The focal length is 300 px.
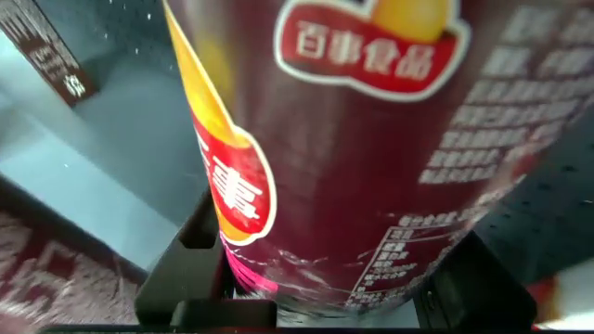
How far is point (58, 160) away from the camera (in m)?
0.37

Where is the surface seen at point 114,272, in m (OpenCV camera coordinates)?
(-0.103, 0.061, 0.173)

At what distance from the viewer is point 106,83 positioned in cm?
44.4

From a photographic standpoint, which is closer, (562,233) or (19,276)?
(19,276)

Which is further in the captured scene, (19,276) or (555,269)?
(555,269)

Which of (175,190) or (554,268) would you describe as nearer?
(554,268)

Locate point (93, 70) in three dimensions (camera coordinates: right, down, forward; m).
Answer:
(-0.303, -0.143, 0.458)

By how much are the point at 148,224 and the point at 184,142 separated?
114 millimetres

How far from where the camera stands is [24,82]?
454 mm

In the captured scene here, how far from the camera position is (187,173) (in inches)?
13.90

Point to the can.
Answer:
[371,138]

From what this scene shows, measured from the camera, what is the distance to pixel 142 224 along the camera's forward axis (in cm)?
31.6

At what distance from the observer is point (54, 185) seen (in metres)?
0.35

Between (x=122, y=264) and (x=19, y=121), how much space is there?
374 millimetres

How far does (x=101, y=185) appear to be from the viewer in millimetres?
348

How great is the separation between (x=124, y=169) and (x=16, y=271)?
0.26m

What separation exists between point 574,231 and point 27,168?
0.56m

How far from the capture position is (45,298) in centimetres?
13.2
